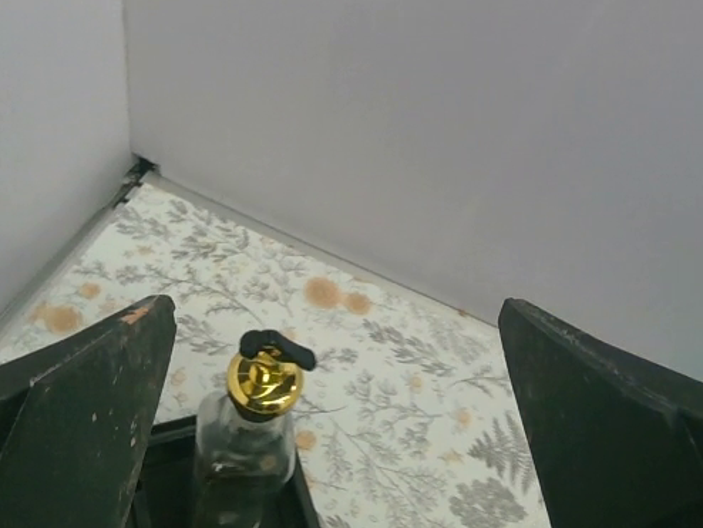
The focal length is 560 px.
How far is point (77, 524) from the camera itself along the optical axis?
0.098 metres

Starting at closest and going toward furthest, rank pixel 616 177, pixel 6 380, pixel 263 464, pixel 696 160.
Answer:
pixel 6 380 < pixel 263 464 < pixel 696 160 < pixel 616 177

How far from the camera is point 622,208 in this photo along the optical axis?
508 millimetres

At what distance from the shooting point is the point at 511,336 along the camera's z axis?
14.5 centimetres

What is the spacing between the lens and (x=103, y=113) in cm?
55.7

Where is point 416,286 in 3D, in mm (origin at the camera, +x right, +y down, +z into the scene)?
(77, 27, 666)

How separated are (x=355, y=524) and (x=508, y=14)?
1.418ft

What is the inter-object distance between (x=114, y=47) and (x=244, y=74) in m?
0.130

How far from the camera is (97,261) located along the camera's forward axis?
560 mm

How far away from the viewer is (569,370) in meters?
0.107

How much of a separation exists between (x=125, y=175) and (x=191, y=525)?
42.1cm

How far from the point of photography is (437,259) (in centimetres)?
62.6

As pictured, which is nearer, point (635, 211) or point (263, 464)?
point (263, 464)

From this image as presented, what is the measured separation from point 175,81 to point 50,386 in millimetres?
525

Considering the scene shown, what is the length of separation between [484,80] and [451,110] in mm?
40

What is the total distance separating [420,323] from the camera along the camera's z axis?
2.048ft

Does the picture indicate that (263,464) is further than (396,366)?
No

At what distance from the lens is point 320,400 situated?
54.0 cm

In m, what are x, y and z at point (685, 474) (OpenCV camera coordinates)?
(0.042, 0.027, 0.072)

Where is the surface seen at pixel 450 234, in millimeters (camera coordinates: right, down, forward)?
(105, -32, 593)

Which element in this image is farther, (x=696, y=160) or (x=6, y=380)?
(x=696, y=160)

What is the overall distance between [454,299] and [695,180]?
0.282 metres

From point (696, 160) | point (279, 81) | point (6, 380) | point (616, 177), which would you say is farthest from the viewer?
point (279, 81)
